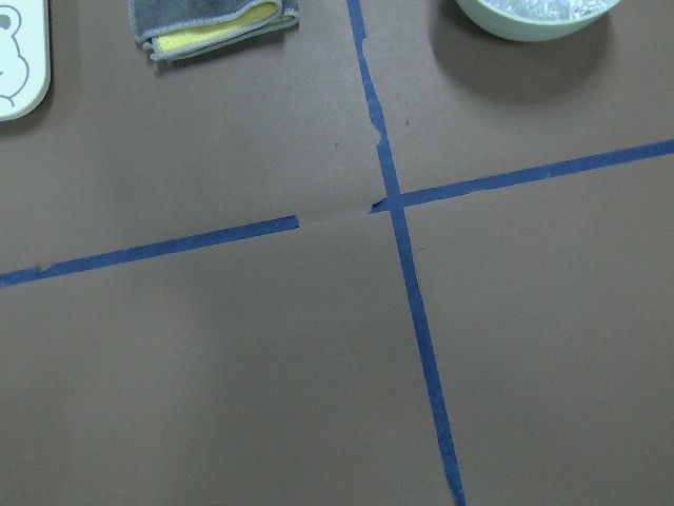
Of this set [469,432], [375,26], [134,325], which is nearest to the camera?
[469,432]

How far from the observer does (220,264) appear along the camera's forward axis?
35.3 cm

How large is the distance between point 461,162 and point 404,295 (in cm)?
10.6

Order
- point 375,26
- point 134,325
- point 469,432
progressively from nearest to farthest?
point 469,432 → point 134,325 → point 375,26

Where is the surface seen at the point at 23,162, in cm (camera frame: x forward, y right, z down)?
(37.2, -24.1, -6.8)

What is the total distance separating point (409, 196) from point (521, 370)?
0.143 m

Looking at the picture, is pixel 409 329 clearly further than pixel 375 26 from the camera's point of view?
No

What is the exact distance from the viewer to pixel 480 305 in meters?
0.340

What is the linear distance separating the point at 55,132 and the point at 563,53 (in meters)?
0.392

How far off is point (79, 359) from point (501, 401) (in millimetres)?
296

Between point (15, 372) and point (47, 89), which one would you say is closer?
point (15, 372)

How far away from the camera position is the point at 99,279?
1.165ft

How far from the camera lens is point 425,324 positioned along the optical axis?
340 mm

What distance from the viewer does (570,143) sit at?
354 millimetres

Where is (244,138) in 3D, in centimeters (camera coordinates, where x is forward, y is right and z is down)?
(36.7, -7.0, -8.5)

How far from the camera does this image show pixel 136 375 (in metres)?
0.343

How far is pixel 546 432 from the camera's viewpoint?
325mm

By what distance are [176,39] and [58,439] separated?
30.2cm

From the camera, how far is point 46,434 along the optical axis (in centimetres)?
33.9

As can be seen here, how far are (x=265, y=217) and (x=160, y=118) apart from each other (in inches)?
4.49

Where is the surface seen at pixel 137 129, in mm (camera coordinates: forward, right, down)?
(372, -153, -93)

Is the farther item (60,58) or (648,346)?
(60,58)

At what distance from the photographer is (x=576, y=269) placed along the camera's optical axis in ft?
1.117
